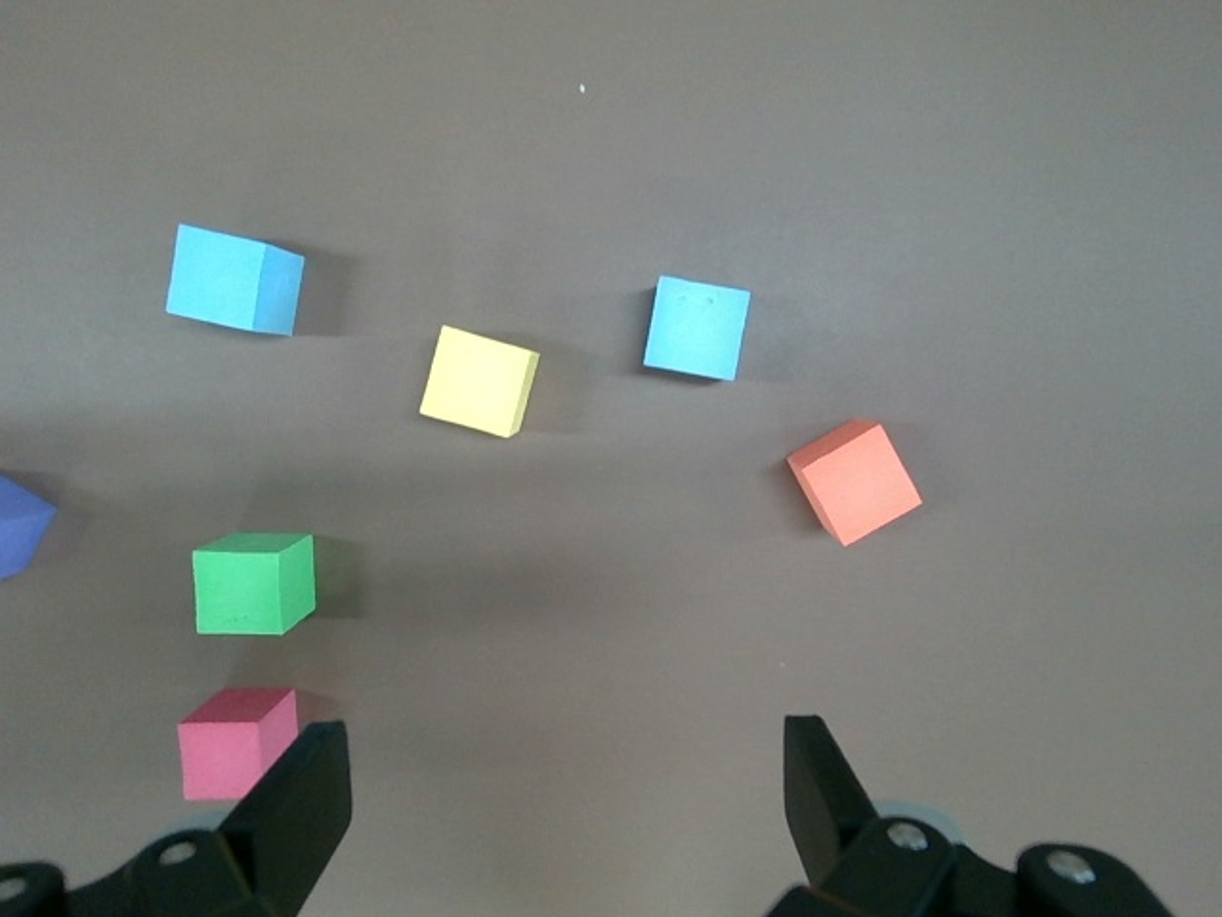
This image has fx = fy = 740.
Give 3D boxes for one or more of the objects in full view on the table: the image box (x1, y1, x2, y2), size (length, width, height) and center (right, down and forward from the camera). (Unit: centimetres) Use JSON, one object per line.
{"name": "light blue cube", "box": [166, 225, 306, 336], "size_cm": [6.9, 5.8, 6.2], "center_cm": [-25.5, -12.1, 51.5]}
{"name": "green cube", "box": [193, 533, 317, 636], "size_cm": [6.6, 6.4, 6.2], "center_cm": [-25.5, 8.6, 54.1]}

